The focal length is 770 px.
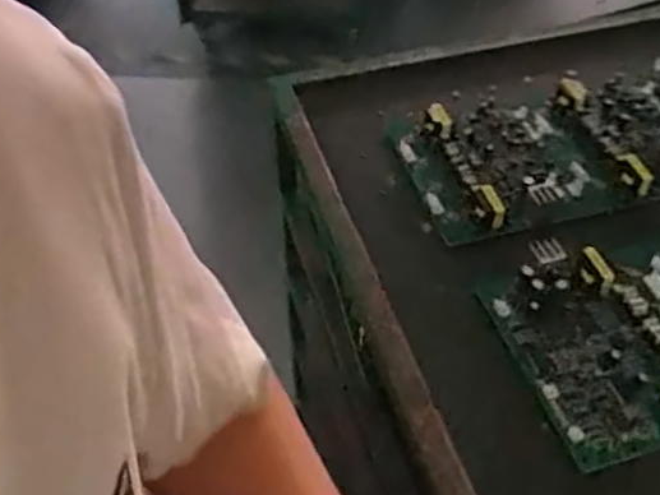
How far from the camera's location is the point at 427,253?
0.612 meters

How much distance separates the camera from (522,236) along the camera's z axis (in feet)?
1.997

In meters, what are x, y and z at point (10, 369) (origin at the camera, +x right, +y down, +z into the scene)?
(-0.081, 0.031, 0.194)

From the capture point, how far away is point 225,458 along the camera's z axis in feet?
1.219

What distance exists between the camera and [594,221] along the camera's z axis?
626 millimetres

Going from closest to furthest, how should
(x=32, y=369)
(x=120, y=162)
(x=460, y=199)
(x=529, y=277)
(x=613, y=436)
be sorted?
(x=32, y=369) < (x=120, y=162) < (x=613, y=436) < (x=529, y=277) < (x=460, y=199)

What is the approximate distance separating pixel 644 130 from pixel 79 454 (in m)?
0.631

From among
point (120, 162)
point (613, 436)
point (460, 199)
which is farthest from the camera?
point (460, 199)

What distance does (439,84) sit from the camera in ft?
2.460

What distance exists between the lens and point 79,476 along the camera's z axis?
209 mm

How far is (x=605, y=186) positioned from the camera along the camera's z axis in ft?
2.123

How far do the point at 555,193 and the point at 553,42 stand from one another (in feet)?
0.900

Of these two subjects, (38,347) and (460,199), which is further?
(460,199)

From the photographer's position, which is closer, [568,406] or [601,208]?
[568,406]

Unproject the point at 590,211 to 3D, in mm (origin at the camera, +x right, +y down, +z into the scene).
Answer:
(215, -31, 640)

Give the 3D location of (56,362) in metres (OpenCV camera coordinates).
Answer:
(-0.073, 0.031, 0.205)

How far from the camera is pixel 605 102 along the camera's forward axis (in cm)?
72.0

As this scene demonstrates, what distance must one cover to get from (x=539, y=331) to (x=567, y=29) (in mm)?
401

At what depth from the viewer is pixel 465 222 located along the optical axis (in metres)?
0.619

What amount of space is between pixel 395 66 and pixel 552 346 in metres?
0.347

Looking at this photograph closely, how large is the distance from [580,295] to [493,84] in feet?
0.844

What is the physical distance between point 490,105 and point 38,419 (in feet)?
1.933
